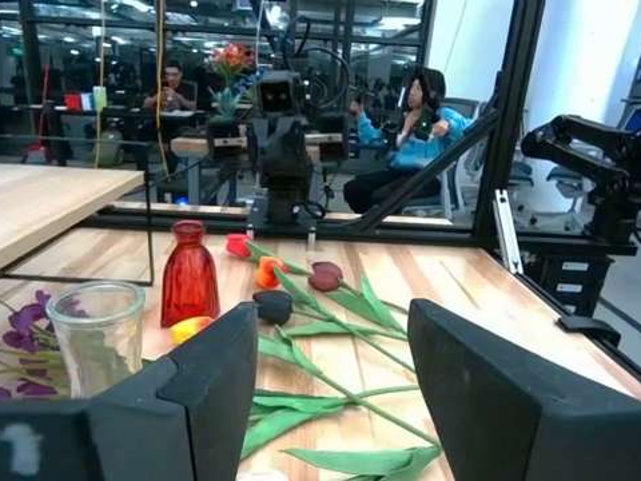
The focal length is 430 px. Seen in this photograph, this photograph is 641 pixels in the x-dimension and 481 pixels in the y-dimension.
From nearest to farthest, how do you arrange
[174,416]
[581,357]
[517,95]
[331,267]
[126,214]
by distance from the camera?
[174,416], [581,357], [331,267], [517,95], [126,214]

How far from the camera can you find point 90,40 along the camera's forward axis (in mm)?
4164

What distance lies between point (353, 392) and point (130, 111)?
4382mm

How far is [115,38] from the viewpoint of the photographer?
4.177 m

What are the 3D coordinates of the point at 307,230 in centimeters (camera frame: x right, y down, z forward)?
(-2.3, -1.7, 75.5)

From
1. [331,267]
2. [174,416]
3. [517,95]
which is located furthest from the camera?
[517,95]

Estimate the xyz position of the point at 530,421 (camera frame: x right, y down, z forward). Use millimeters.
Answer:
(30, 26, 62)

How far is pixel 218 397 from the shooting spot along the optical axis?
0.222 ft

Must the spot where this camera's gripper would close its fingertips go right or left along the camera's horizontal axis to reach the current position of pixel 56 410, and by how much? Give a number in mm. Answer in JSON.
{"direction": "left", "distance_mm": 25}

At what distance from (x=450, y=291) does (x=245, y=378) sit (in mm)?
555

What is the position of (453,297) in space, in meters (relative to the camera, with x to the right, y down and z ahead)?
(0.176, 0.076, 0.585)

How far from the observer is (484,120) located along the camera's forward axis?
2.380ft

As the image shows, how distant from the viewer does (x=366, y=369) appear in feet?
1.356

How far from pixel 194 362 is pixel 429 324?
0.164ft

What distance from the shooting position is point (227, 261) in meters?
0.642

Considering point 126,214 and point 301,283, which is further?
point 126,214

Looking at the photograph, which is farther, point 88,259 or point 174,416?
point 88,259

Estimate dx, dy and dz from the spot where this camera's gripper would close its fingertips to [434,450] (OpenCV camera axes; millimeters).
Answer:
(78, 132, 204)

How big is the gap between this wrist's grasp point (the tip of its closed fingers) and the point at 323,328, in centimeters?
36.7

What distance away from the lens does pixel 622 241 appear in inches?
31.95

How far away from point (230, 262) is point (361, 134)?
2.102 metres

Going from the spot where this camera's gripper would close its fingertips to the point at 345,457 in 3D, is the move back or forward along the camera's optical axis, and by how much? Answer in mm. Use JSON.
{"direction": "forward", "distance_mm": 198}

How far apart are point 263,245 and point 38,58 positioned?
15.622 ft

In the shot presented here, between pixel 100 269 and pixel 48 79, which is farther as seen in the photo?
pixel 48 79

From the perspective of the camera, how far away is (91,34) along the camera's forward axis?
415.1cm

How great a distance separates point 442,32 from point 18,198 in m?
4.410

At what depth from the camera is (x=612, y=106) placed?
3.734m
